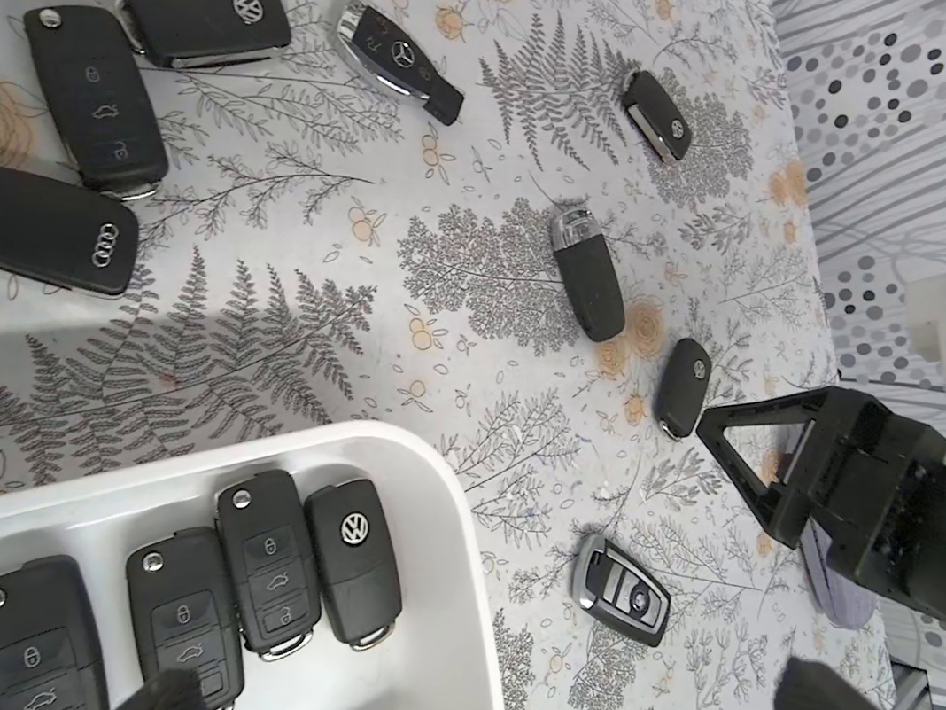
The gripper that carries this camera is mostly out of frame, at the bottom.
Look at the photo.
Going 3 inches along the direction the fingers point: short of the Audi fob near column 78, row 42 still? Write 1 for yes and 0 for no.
1

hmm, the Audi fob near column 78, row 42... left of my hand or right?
Left.

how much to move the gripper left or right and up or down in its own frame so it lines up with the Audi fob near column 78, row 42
6.0 inches left, then 3.3 inches up.

